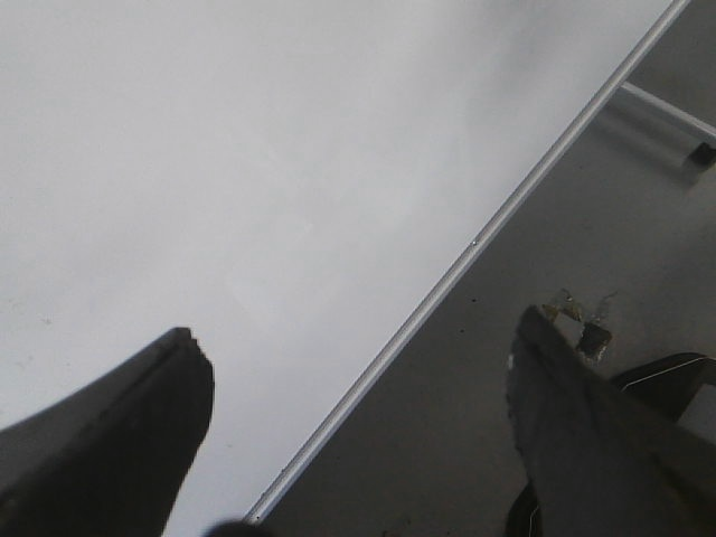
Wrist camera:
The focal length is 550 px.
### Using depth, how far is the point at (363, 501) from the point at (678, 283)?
Best guess: 30.0 inches.

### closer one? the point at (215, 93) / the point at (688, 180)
The point at (215, 93) is closer to the camera.

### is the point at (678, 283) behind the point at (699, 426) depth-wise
yes

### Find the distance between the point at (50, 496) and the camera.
2.6 inches, roughly.

